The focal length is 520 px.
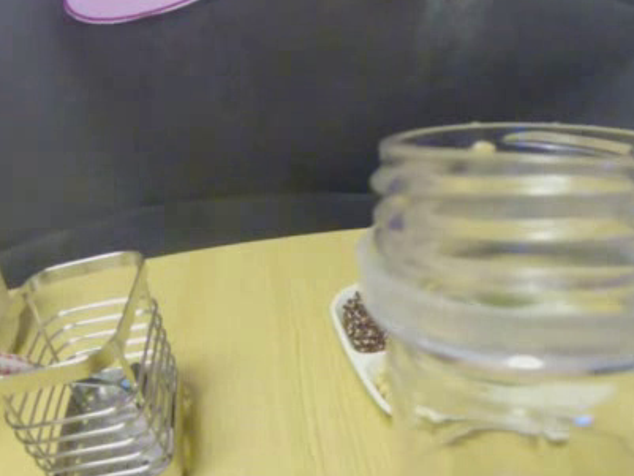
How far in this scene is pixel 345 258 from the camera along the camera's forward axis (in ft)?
1.560

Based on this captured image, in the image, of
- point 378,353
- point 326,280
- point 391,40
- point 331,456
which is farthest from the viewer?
point 391,40

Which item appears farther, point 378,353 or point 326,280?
point 326,280

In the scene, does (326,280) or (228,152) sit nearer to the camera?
(326,280)

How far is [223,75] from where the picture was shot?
0.558m

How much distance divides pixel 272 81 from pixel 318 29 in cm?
8.0

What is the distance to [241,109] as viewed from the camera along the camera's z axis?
575 mm

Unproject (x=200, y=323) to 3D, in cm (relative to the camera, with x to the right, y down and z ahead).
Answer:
(-9.3, 6.8, 39.7)

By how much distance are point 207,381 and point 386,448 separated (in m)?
0.135

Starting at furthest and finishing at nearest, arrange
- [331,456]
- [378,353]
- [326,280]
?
1. [326,280]
2. [378,353]
3. [331,456]

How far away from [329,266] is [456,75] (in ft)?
0.982

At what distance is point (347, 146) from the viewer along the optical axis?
596 mm

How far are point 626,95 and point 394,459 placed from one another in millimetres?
591

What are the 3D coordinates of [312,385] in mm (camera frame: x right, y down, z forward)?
(-5, 101, 310)

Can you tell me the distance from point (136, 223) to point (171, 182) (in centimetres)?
6.9

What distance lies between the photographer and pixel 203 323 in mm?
395

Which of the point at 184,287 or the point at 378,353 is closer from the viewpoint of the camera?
the point at 378,353

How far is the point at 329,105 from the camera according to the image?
57.7cm

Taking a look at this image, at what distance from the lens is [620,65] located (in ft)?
1.820

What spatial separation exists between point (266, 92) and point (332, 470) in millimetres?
465

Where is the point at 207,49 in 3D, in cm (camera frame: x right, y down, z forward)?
(-14.5, -24.8, 54.5)

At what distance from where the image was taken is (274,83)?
565 mm

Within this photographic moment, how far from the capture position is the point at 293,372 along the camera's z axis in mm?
324
